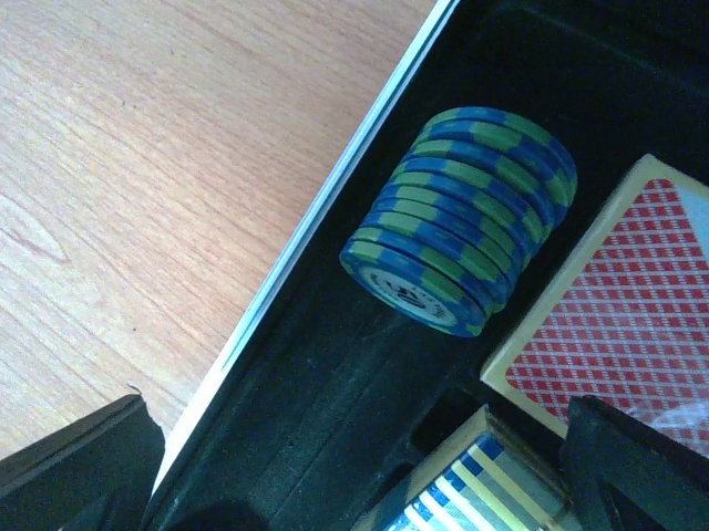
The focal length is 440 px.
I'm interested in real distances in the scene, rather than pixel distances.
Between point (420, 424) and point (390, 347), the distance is 22 millimeters.
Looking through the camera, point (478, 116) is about 92 millimeters away.
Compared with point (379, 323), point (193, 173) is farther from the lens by 28 millimeters.
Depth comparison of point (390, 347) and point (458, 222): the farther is point (390, 347).
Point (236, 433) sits 130 millimeters from the camera.
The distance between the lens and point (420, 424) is 118 millimeters.
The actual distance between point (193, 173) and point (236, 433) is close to 90 millimeters.
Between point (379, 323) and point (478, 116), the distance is 62 millimeters.
